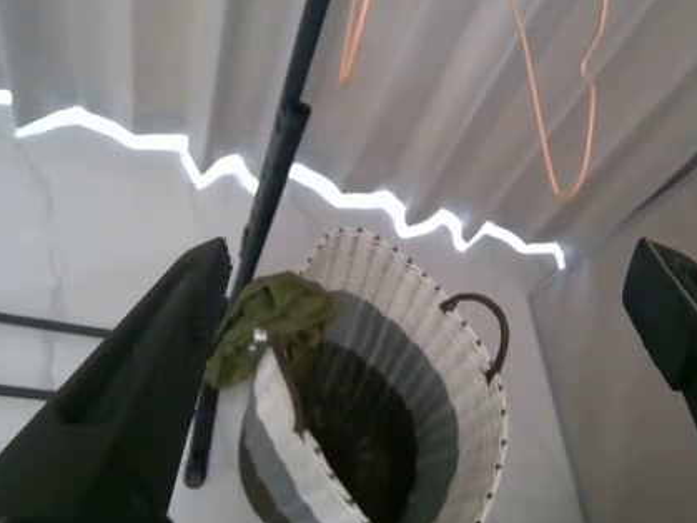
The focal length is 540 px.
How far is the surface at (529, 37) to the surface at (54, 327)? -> 1.16 metres
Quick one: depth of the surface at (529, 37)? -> 1.14 metres
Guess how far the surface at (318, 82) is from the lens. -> 1.28 metres
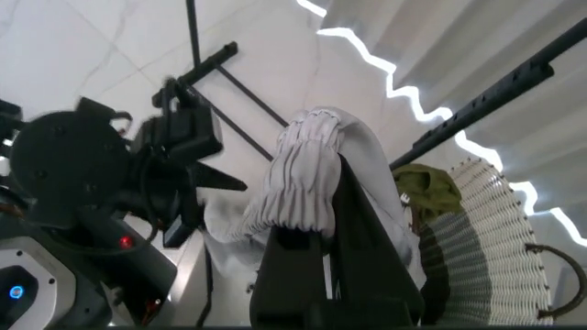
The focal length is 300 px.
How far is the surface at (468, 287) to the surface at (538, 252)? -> 0.22 metres
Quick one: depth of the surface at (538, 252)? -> 0.61 metres
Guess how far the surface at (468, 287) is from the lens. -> 0.78 metres
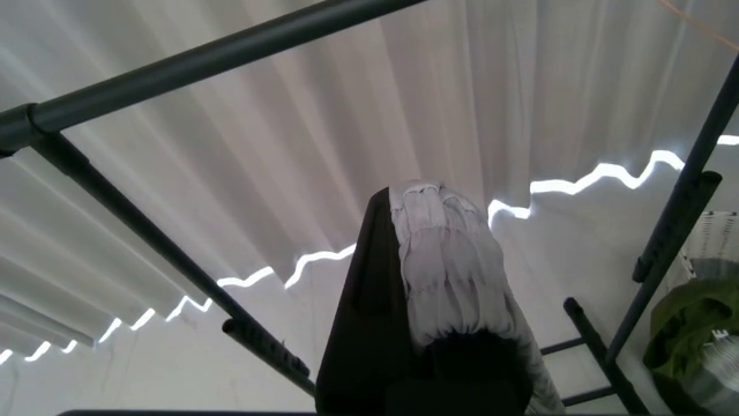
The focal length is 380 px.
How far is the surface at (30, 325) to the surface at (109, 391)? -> 0.43 metres
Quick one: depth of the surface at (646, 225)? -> 1.29 metres
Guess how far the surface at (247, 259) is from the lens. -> 1.51 metres
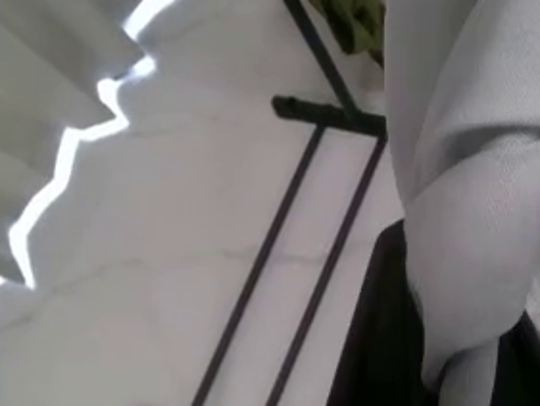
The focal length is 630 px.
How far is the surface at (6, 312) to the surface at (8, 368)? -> 0.13 metres
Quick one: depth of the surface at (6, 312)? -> 1.46 metres
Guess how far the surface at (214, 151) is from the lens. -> 1.42 metres
